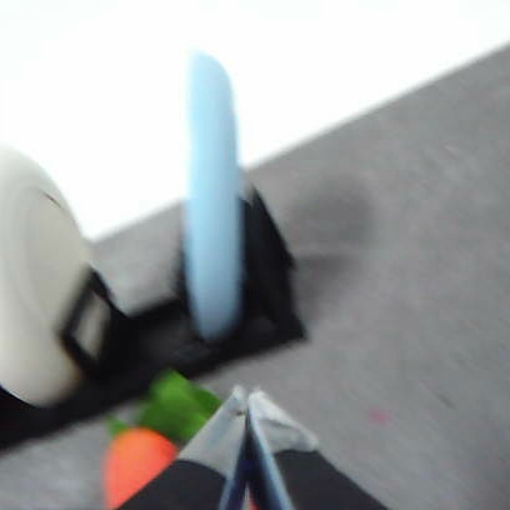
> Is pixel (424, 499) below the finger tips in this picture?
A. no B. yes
B
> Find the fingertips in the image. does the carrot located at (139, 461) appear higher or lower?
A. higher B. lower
B
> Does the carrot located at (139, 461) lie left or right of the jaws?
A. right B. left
B
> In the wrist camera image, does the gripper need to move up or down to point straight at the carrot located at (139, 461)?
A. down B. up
A
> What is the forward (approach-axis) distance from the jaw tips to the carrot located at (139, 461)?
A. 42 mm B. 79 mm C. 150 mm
C
